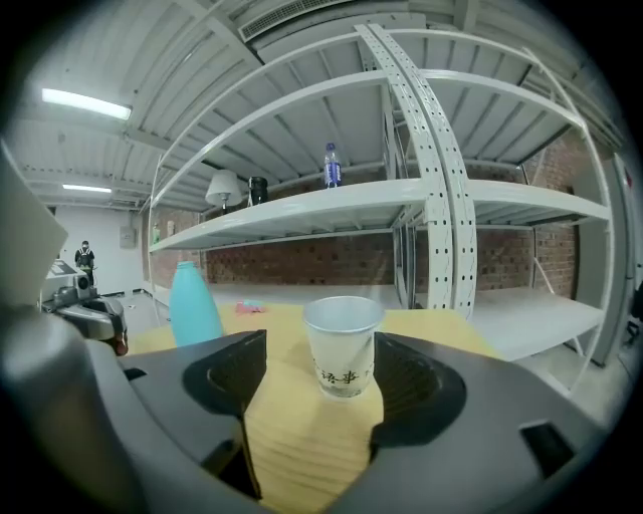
**What's nearer the camera in this picture, the surface at (252, 256) or the cup seen at (342, 345)? Tell me briefly.**
It's the cup seen at (342, 345).

**Which has the larger distance to the camera, the surface at (400, 264) or the surface at (264, 316)? Tell me briefly.**
The surface at (400, 264) is the farther one.

**From the camera's point of view, which is nearer: the surface at (266, 328) or the surface at (190, 157)? Tell me briefly.**
The surface at (266, 328) is in front.

